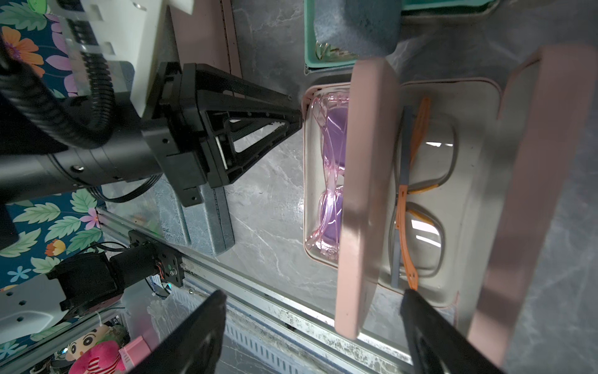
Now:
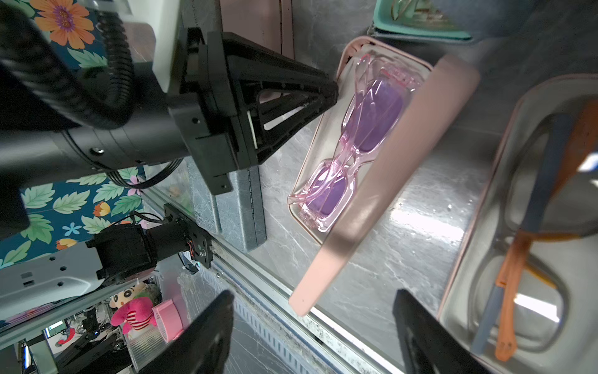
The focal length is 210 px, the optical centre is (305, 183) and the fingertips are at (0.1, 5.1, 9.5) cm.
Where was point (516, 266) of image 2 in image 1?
[402, 210]
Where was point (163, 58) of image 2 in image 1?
[140, 89]
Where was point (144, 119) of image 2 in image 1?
[121, 140]
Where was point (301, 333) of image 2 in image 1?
[275, 325]
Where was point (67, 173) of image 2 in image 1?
[50, 189]
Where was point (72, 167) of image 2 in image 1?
[55, 184]
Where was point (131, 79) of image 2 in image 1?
[112, 106]
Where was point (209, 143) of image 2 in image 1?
[178, 160]
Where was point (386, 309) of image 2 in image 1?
[337, 279]
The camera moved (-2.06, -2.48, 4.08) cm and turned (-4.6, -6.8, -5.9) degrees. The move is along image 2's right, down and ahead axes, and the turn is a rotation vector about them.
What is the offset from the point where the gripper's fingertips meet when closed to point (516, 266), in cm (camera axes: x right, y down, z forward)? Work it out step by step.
Same point in image 1: (402, 210)
Lens distortion: small
Without the rotation = (402, 210) rotated by (4.6, 6.8, 5.9) degrees = (430, 206)
Parallax in x = 430 - 516 = -86 px
Pixels from centre = 430 - 305 = 125 px
Depth = (focal length × move right - pixels from centre × move ahead) / parallax = (210 × (-2.06) - 125 × 4.08) / (-86) = (-432.6 - 510) / (-86) = -942.6 / (-86) = 11.0 cm
Right of the camera ≈ 11.1 cm
Down from the camera ≈ 4.1 cm
Offset = (right, down, depth) - fingertips = (11.1, 4.1, 11.0) - (0.1, 5.1, 9.5) = (11.0, -1.0, 1.5) cm
Between the fingers? no
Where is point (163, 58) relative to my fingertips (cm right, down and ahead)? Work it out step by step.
Same point in image 1: (140, 89)
Lens distortion: small, but non-square pixels can throw off triangulation
Depth by eye ≈ 10.2 cm
Right of the camera ≈ -7.0 cm
Down from the camera ≈ -5.7 cm
Offset = (right, down, depth) - fingertips = (-7.0, -5.7, 10.2) - (0.1, 5.1, 9.5) = (-7.1, -10.8, 0.7) cm
Between the fingers? no
